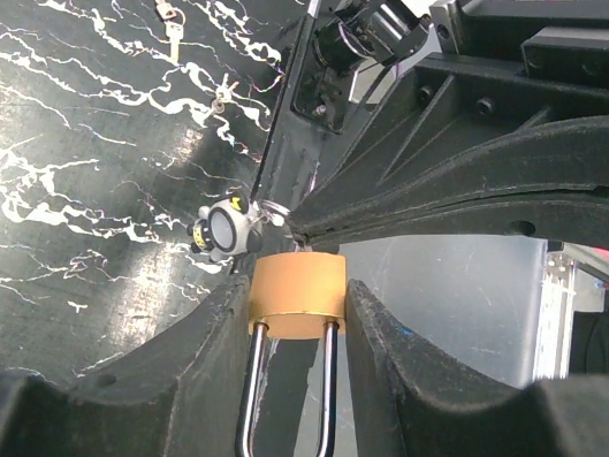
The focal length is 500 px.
Query: Guess how far the point at (144, 94) is from the lens. Give it in millimetres. No need to be exact. Use a full sentence.
Result: In this image, the depth of the point at (144, 94) is roughly 494 mm.
Query: What is the depth value of the point at (175, 334)? Give it in millimetres. No need to be exact. Use a full sentence.
Result: The point at (175, 334) lies at roughly 98 mm from the camera.
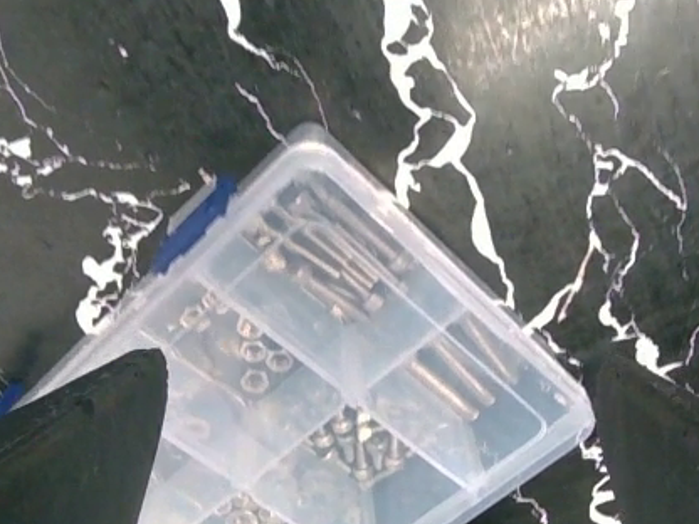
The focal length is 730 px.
Query: Guess how far the point at (345, 96) is from the lens. Give it in millimetres. No need to be exact. Use a full sentence.
Result: In this image, the depth of the point at (345, 96) is roughly 220 mm.
Query: What is the depth value of the point at (395, 264)? Give it in millimetres. No need to be exact. Use a full sentence.
Result: The point at (395, 264) lies at roughly 206 mm from the camera.
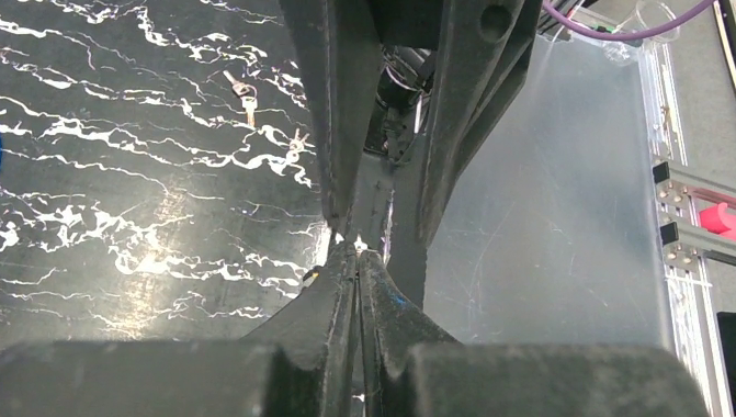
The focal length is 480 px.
Query: Guess how far the point at (25, 328) is from the lens. Give it in millimetres. No need to be exact. Use a full sentence.
Result: In this image, the depth of the point at (25, 328) is roughly 435 mm.
Query: What is the depth value of the point at (580, 312)? Give it in millimetres. No need to be exact. Use a full sentence.
Result: The point at (580, 312) lies at roughly 637 mm from the camera.
